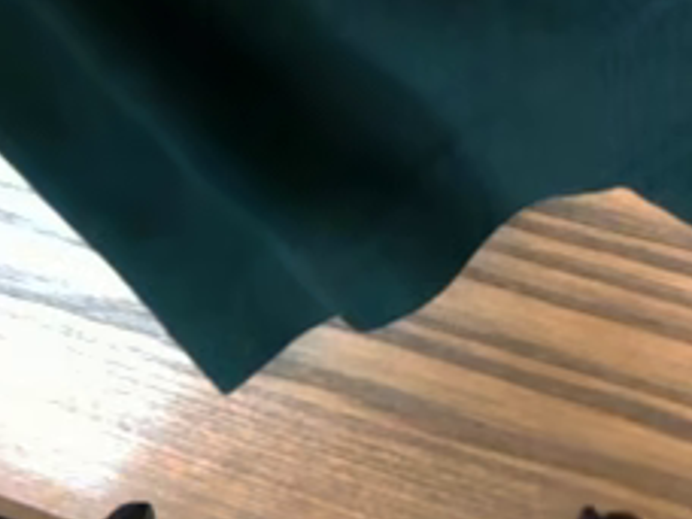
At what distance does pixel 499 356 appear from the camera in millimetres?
210

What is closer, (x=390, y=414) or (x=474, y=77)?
(x=474, y=77)

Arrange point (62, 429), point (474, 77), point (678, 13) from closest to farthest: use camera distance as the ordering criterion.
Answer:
point (678, 13) < point (474, 77) < point (62, 429)

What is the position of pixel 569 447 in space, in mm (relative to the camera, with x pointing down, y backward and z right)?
(41, -216, 49)

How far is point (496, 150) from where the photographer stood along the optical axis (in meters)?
0.183

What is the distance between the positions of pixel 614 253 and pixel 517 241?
0.062 feet

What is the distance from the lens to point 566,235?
0.190 meters

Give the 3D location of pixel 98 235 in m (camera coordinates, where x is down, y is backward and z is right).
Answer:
(-0.006, -0.225, -0.055)

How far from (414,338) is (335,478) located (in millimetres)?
50

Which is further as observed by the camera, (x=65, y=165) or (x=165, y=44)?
(x=65, y=165)

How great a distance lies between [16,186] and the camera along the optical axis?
0.233 m

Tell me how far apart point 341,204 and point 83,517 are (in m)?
0.142

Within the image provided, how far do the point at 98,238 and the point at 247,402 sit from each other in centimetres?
5.3

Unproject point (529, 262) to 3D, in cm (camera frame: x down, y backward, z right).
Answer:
(0.0, -19.6, 3.7)

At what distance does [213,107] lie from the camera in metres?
0.196

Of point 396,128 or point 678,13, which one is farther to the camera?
point 396,128

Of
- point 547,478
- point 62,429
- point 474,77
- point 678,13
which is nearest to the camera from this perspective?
point 678,13

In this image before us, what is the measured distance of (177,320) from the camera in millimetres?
232

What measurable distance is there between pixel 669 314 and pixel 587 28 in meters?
0.062

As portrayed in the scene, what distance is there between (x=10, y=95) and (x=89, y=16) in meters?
0.033

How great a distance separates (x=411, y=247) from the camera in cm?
20.1

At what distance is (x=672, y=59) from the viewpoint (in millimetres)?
157

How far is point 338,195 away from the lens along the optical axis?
0.200m
